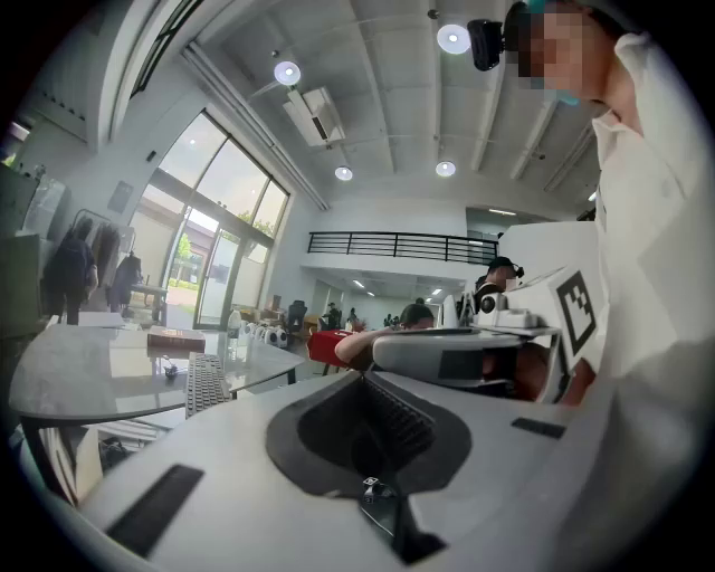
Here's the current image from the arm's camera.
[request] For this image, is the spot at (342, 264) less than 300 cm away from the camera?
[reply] nope
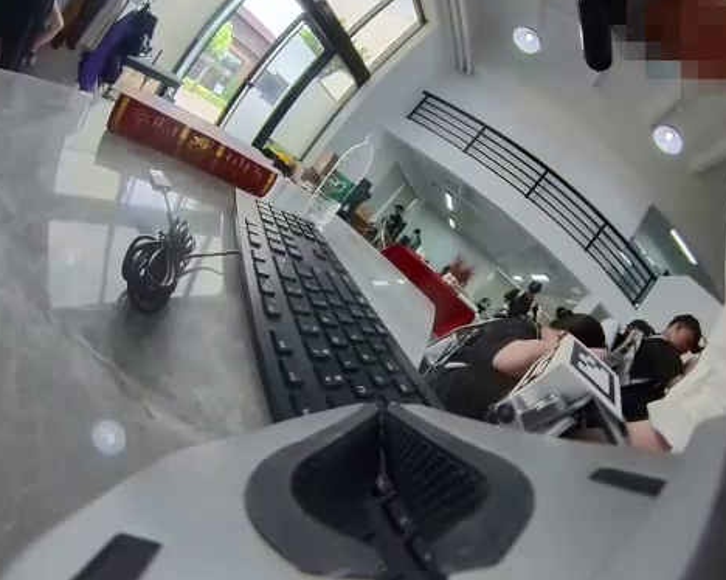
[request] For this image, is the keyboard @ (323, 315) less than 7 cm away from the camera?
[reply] nope
